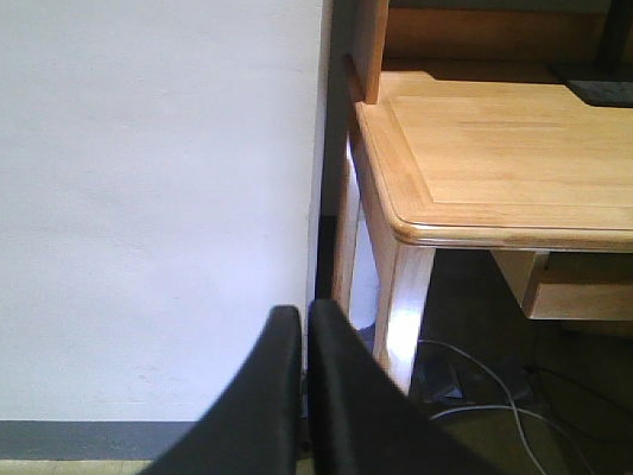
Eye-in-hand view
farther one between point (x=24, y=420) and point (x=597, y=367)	Point (x=597, y=367)
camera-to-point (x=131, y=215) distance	84.4 centimetres
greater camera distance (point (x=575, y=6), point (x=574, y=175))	Point (x=575, y=6)
